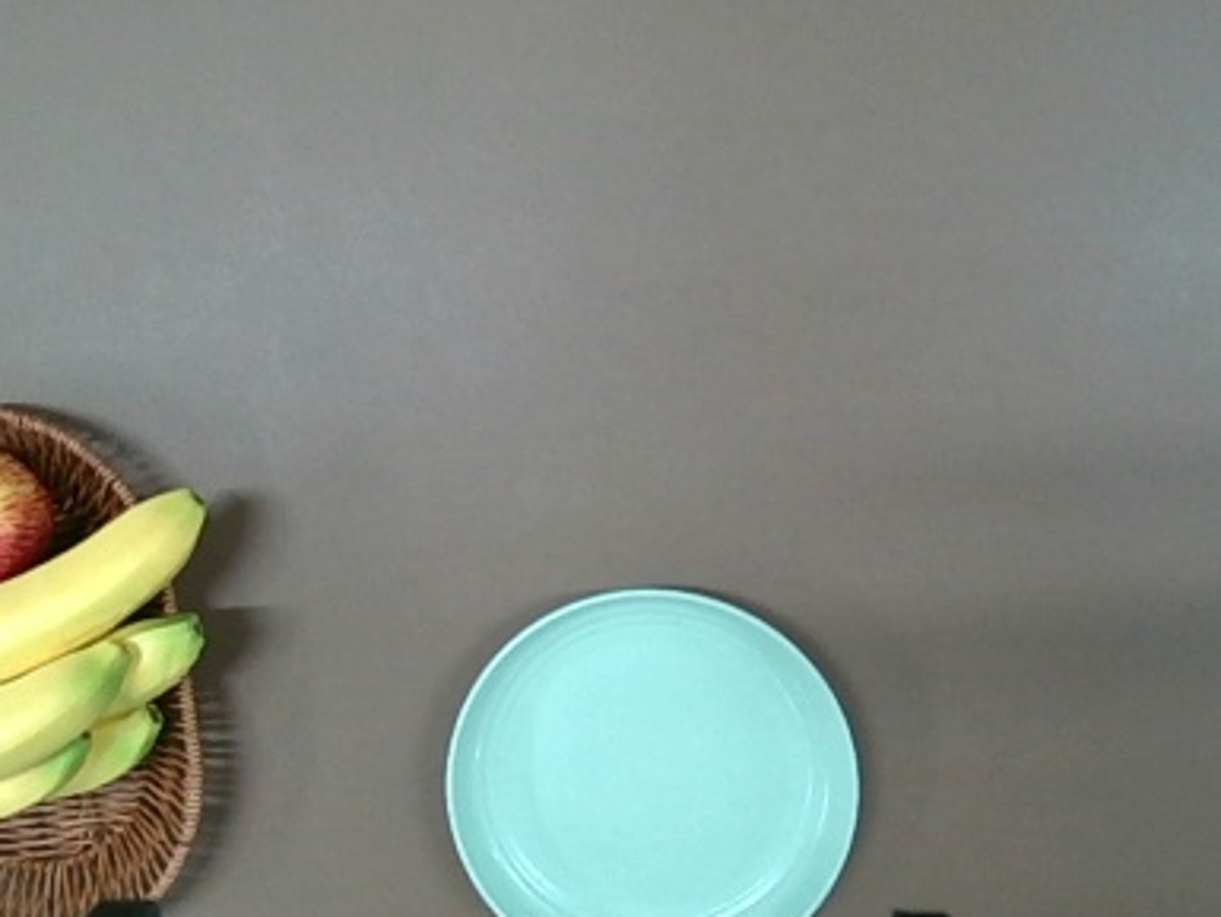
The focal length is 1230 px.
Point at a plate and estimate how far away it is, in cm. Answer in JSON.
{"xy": [654, 785], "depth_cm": 61.1}
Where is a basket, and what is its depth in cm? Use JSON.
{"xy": [14, 883], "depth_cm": 63.1}
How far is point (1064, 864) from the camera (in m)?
0.610
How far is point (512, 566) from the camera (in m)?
0.607
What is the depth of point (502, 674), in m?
0.598
